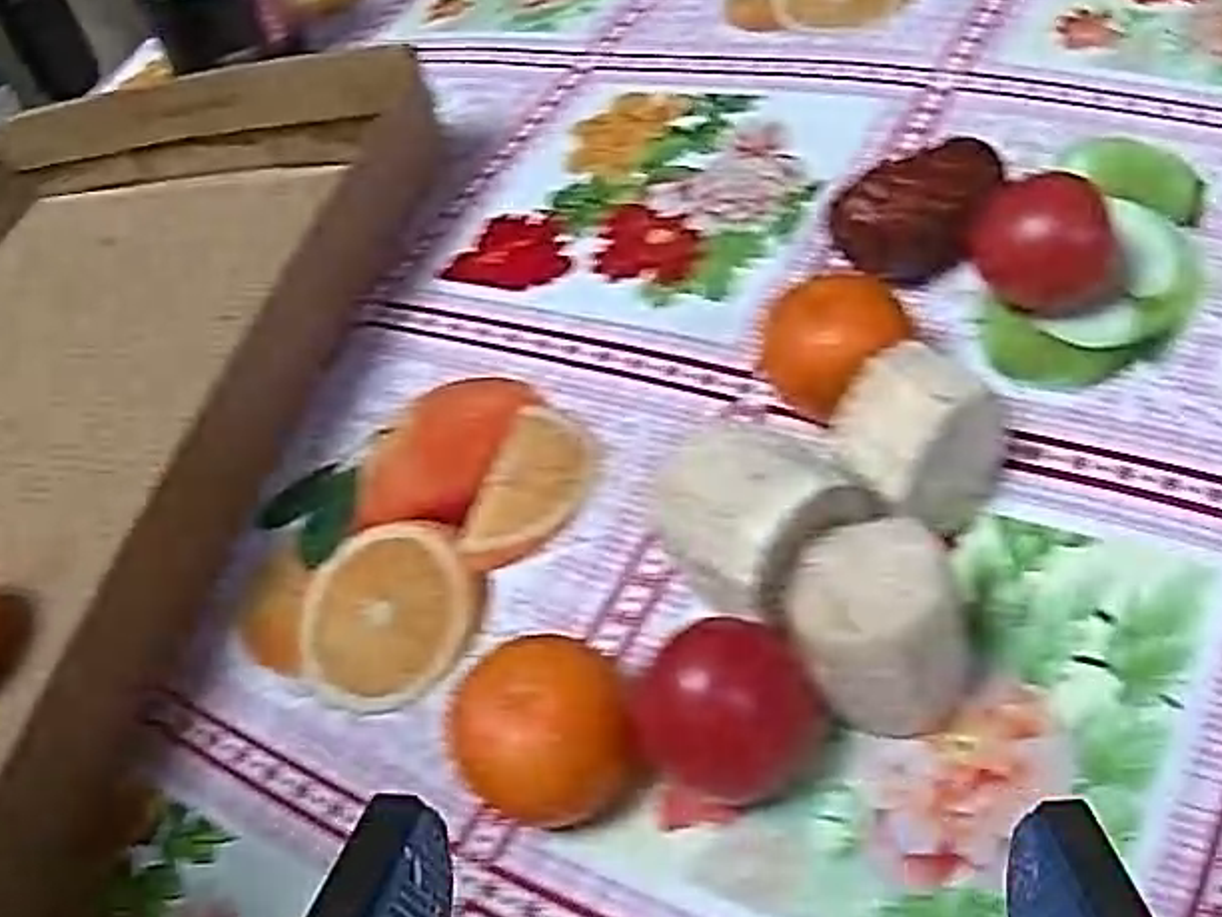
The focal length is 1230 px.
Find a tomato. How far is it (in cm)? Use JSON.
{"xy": [727, 714], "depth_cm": 19.3}
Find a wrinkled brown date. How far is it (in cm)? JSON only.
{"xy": [905, 216], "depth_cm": 26.7}
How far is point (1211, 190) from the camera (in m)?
0.277
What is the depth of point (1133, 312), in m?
0.259
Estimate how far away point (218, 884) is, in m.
0.220
